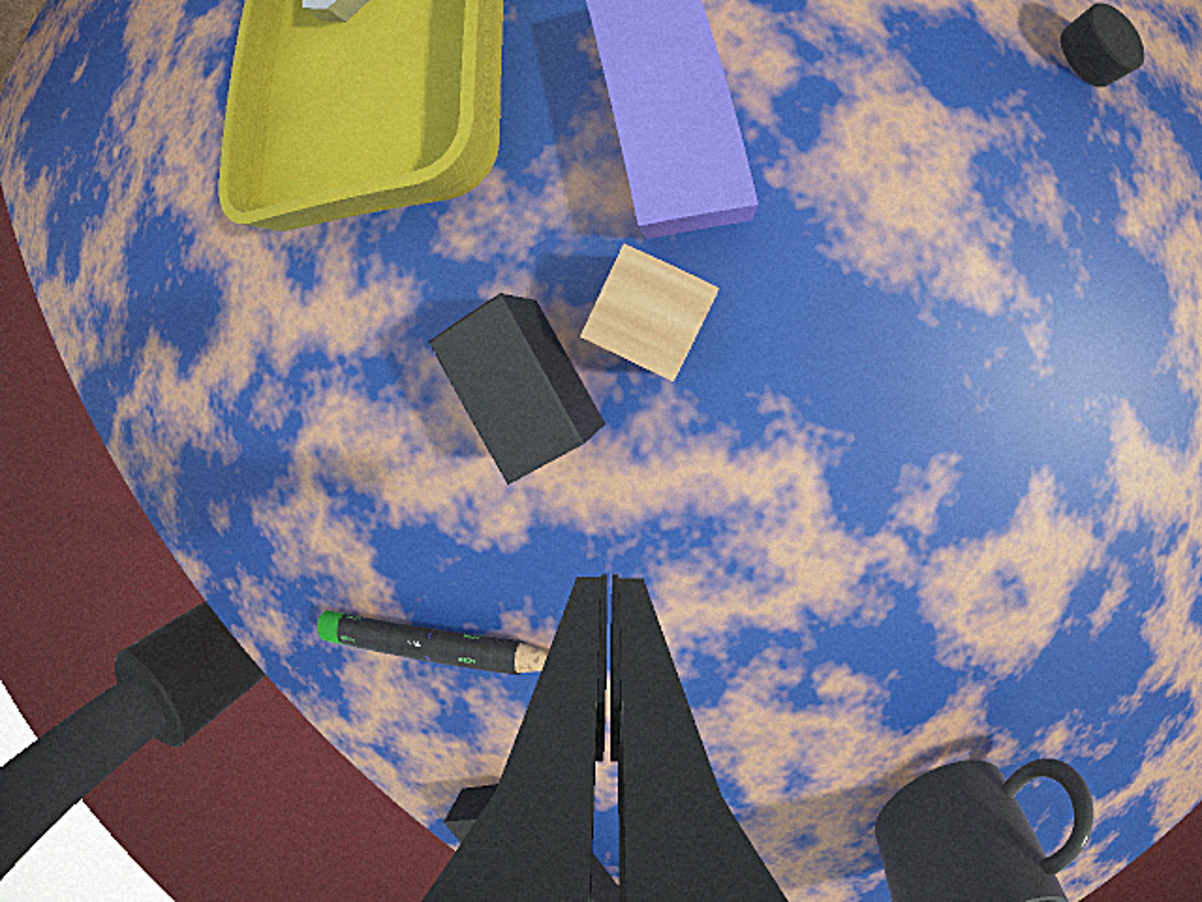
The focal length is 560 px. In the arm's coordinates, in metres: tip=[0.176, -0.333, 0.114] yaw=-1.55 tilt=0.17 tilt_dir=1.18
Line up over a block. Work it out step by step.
Block: pixel (517, 384)
Spot straight below the gripper: (652, 478)
Offset right in the image ≈ -0.041 m
Offset up in the image ≈ 0.040 m
Image right, in the arm's axes = (cos(yaw), sin(yaw)) = (cos(-1.55), sin(-1.55)) = (0.021, -1.000)
Image up, in the arm's axes = (-sin(yaw), cos(yaw)) = (1.000, 0.021)
Move = offset right × image right + offset up × image up = -0.041 × (0.021, -1.000) + 0.040 × (1.000, 0.021) = (0.039, 0.042) m
Goal = tip + move = (0.176, -0.333) + (0.039, 0.042) = (0.215, -0.291) m
Length of the move = √(0.039² + 0.042²) = 0.057 m
Already lined up (within 0.02 m)? 0.057 ≥ 0.02, so no
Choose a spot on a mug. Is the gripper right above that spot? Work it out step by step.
Mug: pixel (977, 835)
Spot straight below the gripper: (652, 478)
Offset right in the image ≈ 0.167 m
Offset up in the image ≈ -0.150 m
Image right, in the arm's axes = (cos(yaw), sin(yaw)) = (cos(-1.55), sin(-1.55)) = (0.021, -1.000)
Image up, in the arm's axes = (-sin(yaw), cos(yaw)) = (1.000, 0.021)
Move = offset right × image right + offset up × image up = 0.167 × (0.021, -1.000) + (-0.150) × (1.000, 0.021) = (-0.146, -0.170) m
Goal = tip + move = (0.176, -0.333) + (-0.146, -0.170) = (0.030, -0.503) m
Length of the move = √((-0.146)² + (-0.170)²) = 0.224 m
Lined up (within 0.02 m)? 0.224 ≥ 0.02, so no
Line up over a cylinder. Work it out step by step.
Cylinder: pixel (1090, 57)
Spot straight below the gripper: (652, 478)
Offset right in the image ≈ 0.194 m
Offset up in the image ≈ 0.199 m
Image right, in the arm's axes = (cos(yaw), sin(yaw)) = (cos(-1.55), sin(-1.55)) = (0.021, -1.000)
Image up, in the arm's axes = (-sin(yaw), cos(yaw)) = (1.000, 0.021)
Move = offset right × image right + offset up × image up = 0.194 × (0.021, -1.000) + 0.199 × (1.000, 0.021) = (0.203, -0.190) m
Goal = tip + move = (0.176, -0.333) + (0.203, -0.190) = (0.379, -0.523) m
Length of the move = √(0.203² + (-0.190)²) = 0.278 m
Already lined up (within 0.02 m)? 0.278 ≥ 0.02, so no
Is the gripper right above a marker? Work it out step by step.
Marker: pixel (431, 643)
Spot straight below the gripper: (652, 478)
Offset right in the image ≈ -0.097 m
Offset up in the image ≈ -0.082 m
Image right, in the arm's axes = (cos(yaw), sin(yaw)) = (cos(-1.55), sin(-1.55)) = (0.021, -1.000)
Image up, in the arm's axes = (-sin(yaw), cos(yaw)) = (1.000, 0.021)
Move = offset right × image right + offset up × image up = -0.097 × (0.021, -1.000) + (-0.082) × (1.000, 0.021) = (-0.084, 0.095) m
Goal = tip + move = (0.176, -0.333) + (-0.084, 0.095) = (0.092, -0.238) m
Length of the move = √((-0.084)² + 0.095²) = 0.127 m
Lined up (within 0.02 m)? 0.127 ≥ 0.02, so no
